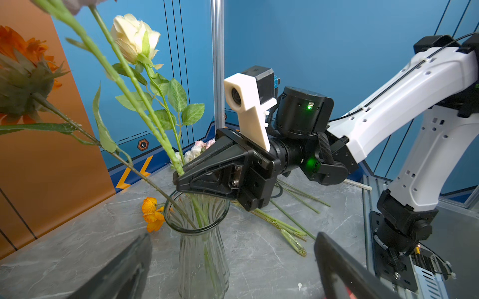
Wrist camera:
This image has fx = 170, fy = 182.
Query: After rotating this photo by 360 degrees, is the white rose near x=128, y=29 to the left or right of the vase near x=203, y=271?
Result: left
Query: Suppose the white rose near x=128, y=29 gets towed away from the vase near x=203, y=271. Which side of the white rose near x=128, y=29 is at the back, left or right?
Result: right
